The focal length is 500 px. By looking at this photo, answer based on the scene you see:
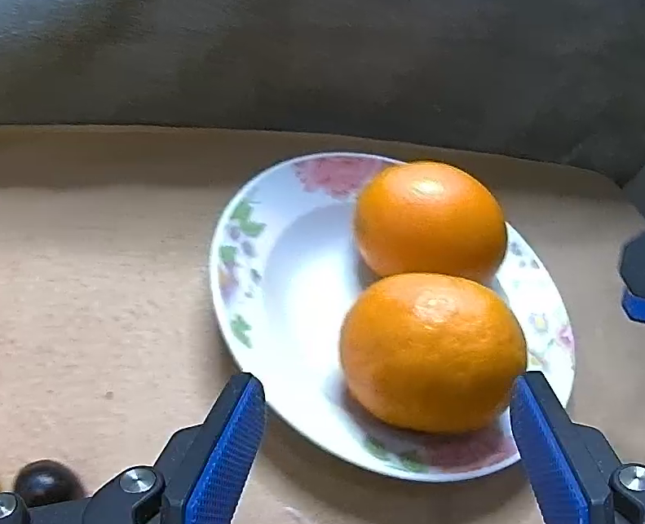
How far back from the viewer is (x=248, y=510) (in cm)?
16.6

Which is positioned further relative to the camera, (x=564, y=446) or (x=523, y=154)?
(x=523, y=154)

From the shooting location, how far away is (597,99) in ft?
1.086

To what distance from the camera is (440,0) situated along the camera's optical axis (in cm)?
24.3

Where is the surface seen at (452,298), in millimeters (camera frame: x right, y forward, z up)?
(44, 165, -12)

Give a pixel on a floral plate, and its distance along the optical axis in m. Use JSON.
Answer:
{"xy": [268, 273], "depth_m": 0.223}

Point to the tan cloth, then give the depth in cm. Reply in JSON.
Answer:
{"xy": [33, 231], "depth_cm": 21.1}

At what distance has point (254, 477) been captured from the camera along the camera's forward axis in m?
0.175

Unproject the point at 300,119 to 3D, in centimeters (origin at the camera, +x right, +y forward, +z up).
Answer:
(-1.4, 28.2, 8.2)

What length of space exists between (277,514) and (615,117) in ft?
1.247

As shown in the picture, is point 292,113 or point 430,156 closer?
point 292,113

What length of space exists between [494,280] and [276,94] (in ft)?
0.516

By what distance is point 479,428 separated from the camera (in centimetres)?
19.2

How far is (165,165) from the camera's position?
0.255 metres

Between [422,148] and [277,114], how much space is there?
0.109 m

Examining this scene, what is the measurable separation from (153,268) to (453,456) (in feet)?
0.499

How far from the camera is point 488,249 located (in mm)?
224

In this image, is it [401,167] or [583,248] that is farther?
[583,248]

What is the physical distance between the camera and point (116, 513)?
70 mm
